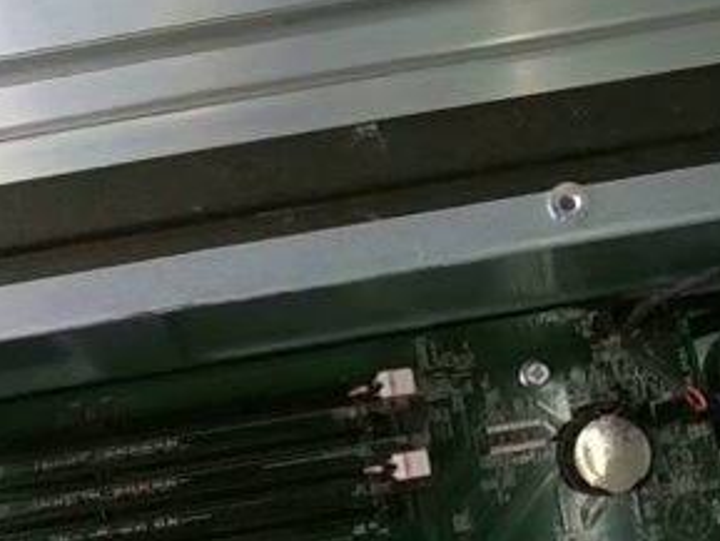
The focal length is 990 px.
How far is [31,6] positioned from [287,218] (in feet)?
0.692

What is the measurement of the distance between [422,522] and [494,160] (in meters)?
0.160

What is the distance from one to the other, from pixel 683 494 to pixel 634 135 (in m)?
0.174

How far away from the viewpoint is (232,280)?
0.117m

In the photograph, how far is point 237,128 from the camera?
0.296 meters

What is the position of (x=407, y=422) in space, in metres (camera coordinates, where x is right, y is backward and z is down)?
(0.012, -0.260, 0.040)

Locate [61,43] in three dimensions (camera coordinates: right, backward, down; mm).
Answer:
(-90, -293, -68)

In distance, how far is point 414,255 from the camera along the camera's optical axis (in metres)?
0.121

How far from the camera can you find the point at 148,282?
0.378 ft

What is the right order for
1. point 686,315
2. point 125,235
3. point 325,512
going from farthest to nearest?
point 686,315 > point 325,512 > point 125,235

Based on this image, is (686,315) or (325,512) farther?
(686,315)

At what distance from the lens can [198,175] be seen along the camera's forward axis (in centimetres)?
11.7

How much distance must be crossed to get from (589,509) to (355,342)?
75 mm

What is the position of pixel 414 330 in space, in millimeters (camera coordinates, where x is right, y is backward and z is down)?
(14, -271, 16)

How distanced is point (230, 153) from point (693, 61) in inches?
9.13

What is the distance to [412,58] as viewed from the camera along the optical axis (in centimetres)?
30.6

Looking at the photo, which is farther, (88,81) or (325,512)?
(88,81)

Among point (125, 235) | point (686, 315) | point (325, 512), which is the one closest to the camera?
point (125, 235)

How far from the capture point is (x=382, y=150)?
120 mm

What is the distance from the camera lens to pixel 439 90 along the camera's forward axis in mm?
305

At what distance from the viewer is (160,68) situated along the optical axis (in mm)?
296

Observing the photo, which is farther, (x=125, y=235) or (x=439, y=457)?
(x=439, y=457)

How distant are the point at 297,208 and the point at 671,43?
22.8 cm
